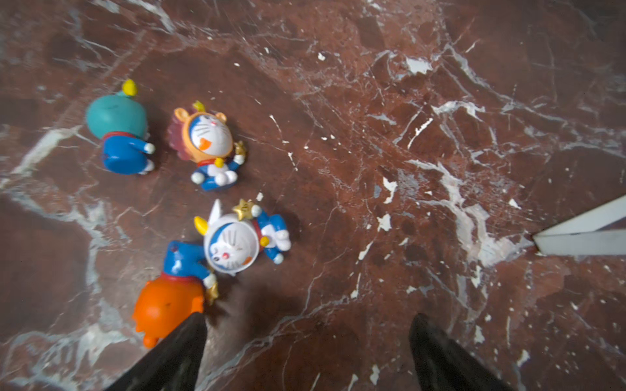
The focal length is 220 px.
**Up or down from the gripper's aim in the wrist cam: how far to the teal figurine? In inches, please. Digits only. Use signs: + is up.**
2.7

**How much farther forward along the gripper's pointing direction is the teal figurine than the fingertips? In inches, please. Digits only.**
2.7

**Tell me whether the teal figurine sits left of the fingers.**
Yes.

